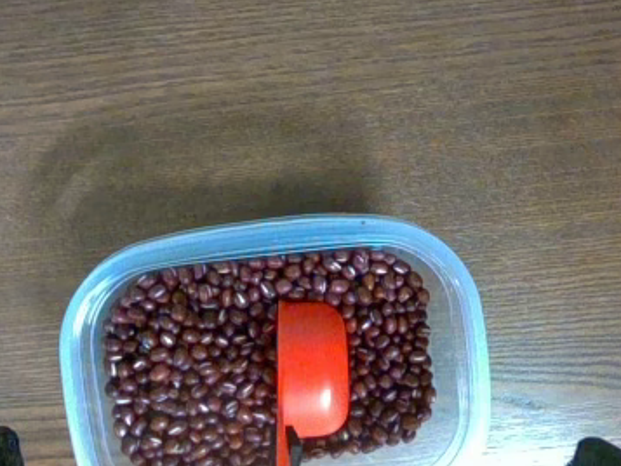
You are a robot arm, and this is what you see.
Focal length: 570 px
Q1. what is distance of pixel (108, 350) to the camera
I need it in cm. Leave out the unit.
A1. 21.9

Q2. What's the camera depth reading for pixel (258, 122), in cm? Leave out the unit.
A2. 28.2

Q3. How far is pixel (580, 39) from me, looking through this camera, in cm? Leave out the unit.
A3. 28.9

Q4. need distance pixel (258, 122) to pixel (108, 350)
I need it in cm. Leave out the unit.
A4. 13.0

